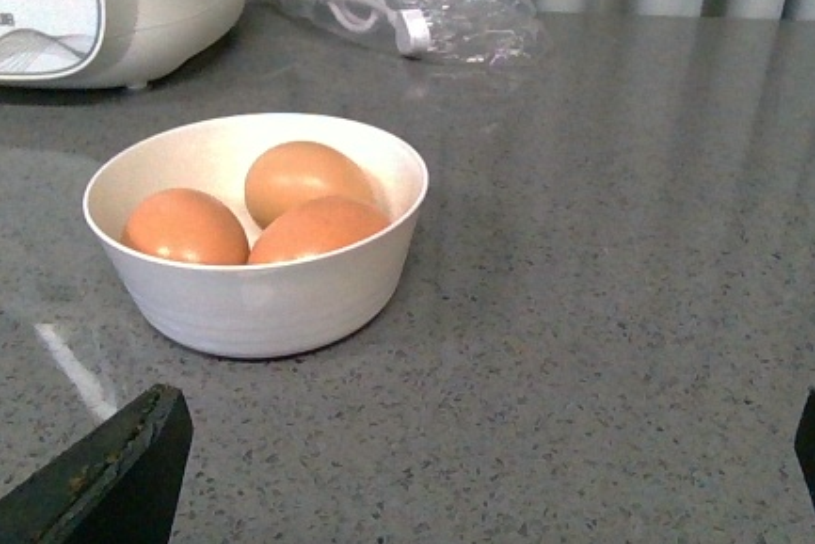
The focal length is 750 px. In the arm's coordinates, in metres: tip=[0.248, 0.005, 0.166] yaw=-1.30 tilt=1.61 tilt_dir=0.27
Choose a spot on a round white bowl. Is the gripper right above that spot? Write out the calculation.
Round white bowl: at (258, 317)
Spot straight below the gripper: below the image
Offset right in the image ≈ -0.059 m
Offset up in the image ≈ 0.116 m
Image right, in the arm's axes = (cos(yaw), sin(yaw)) = (cos(-1.30), sin(-1.30)) = (0.267, -0.964)
Image up, in the arm's axes = (-sin(yaw), cos(yaw)) = (0.964, 0.267)
Move = offset right · image right + offset up · image up = -0.059 · (0.267, -0.964) + 0.116 · (0.964, 0.267) = (0.096, 0.088) m
Goal = tip + move = (0.248, 0.005) + (0.096, 0.088) = (0.344, 0.093) m
Length of the move = √(0.096² + 0.088²) = 0.130 m
Lined up (within 0.02 m)? 0.130 ≥ 0.02, so no
